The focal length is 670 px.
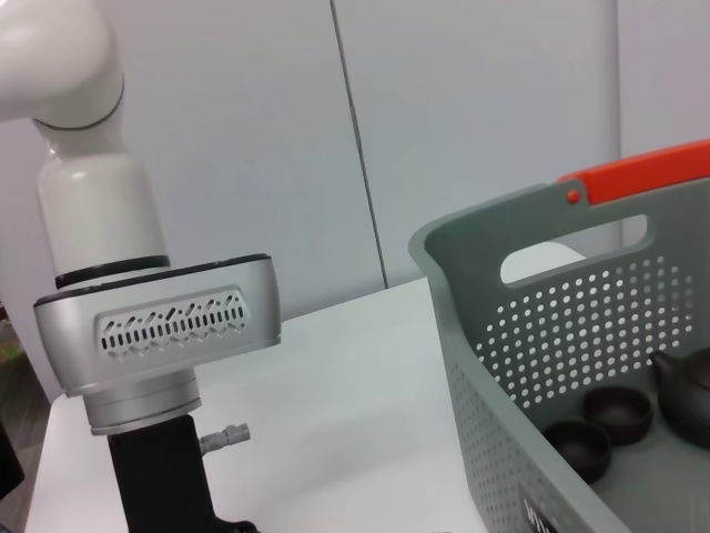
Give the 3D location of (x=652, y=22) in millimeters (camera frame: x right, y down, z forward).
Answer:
(286, -244, 668)

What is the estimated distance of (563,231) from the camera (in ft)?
1.474

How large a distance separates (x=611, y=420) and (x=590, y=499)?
0.266 m

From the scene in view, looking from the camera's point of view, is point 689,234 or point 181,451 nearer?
point 181,451

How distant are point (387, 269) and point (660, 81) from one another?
0.341 meters

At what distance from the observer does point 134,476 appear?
344mm

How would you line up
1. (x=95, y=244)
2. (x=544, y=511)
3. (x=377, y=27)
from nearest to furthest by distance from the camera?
(x=544, y=511) → (x=95, y=244) → (x=377, y=27)

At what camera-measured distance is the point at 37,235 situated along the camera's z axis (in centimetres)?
65.5

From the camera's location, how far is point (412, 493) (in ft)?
1.541

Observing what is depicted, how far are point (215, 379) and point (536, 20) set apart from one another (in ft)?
1.599

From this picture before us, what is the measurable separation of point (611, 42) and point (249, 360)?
511 millimetres

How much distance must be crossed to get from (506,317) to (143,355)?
0.244 metres

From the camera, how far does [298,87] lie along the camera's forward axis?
2.162ft

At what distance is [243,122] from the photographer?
0.658 m

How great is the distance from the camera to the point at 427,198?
744 millimetres

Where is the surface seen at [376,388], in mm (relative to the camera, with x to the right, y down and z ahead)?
(13, 104, 593)

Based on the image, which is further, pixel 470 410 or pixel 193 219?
pixel 193 219

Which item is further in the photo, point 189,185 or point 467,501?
point 189,185

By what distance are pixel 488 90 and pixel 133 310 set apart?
50.6 centimetres

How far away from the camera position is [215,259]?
27.81 inches

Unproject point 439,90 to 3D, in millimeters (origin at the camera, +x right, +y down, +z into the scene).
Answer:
(81, -187, 699)

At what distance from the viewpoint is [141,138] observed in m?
0.639

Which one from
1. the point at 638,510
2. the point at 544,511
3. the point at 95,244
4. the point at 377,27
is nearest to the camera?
the point at 544,511
